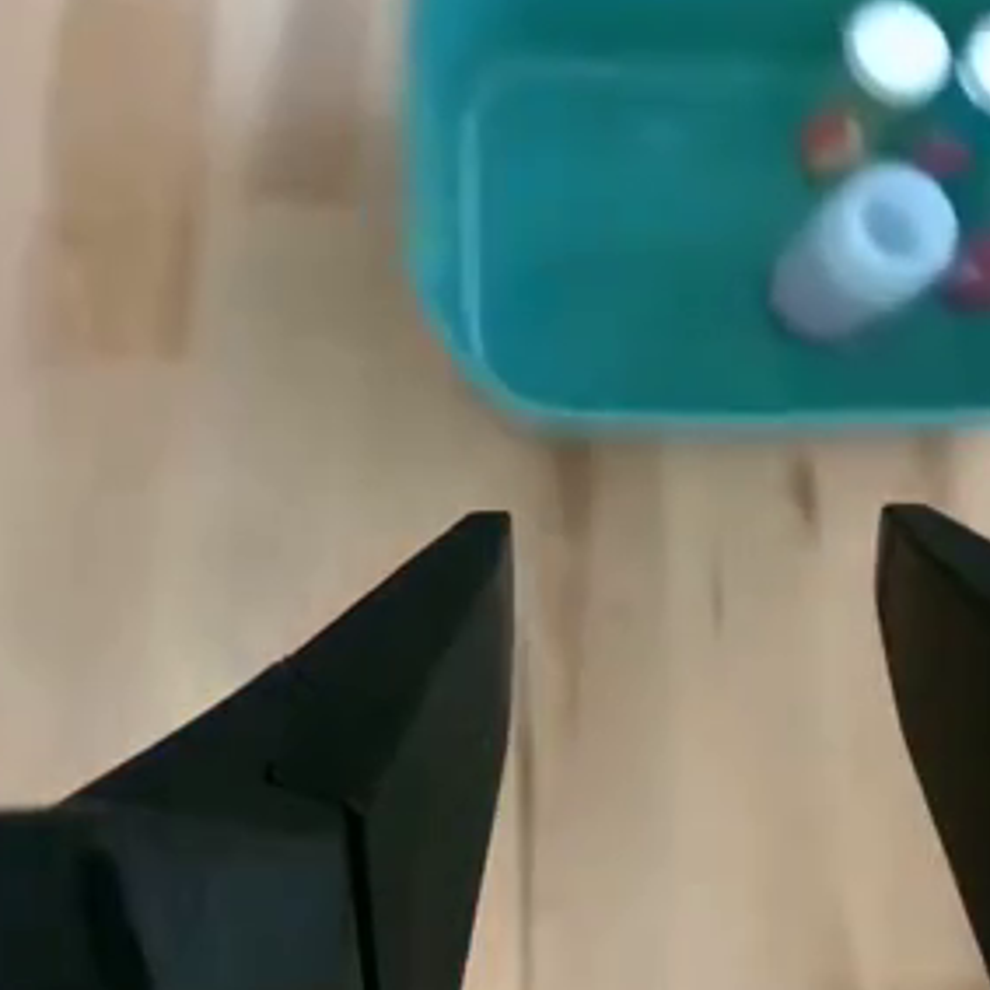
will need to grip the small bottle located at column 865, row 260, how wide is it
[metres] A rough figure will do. 0.03 m
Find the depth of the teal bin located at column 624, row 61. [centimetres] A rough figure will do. 34 cm
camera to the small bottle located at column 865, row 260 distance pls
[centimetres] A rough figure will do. 28 cm
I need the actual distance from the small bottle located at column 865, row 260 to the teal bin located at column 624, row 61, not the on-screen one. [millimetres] 111 mm
